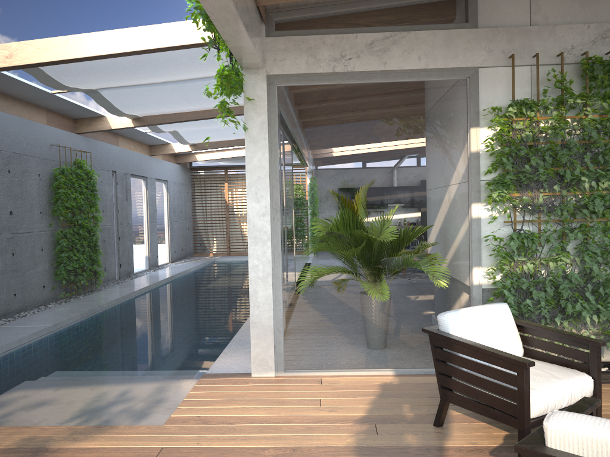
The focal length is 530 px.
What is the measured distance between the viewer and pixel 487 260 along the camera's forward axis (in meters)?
4.58

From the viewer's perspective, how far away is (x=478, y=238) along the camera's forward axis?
15.0 ft

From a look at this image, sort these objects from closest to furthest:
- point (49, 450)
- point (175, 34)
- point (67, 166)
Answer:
point (49, 450), point (175, 34), point (67, 166)

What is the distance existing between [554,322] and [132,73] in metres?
5.85

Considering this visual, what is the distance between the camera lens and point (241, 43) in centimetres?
389

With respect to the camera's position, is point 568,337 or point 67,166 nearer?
point 568,337

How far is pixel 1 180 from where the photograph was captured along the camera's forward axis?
777 cm

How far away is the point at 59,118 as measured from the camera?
31.8ft

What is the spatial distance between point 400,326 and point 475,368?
147cm

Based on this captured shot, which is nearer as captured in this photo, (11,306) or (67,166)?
(11,306)

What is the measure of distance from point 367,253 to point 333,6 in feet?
7.08

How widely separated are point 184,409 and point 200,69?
4794 millimetres

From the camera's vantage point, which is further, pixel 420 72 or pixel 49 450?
pixel 420 72

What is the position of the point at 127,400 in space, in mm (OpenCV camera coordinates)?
(-1400, 1363, 4174)

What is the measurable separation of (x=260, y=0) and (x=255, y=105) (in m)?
0.85

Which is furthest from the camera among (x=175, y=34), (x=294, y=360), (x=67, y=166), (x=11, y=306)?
(x=67, y=166)

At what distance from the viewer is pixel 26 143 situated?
8.43m

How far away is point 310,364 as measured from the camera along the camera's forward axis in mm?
4717

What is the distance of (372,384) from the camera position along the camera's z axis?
439cm

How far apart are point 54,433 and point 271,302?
192 centimetres

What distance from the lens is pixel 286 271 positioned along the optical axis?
15.4 ft

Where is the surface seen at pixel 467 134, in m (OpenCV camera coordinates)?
(1.41, -0.82, 4.58)

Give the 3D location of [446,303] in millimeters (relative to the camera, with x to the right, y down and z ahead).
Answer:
(1242, 662, 4639)
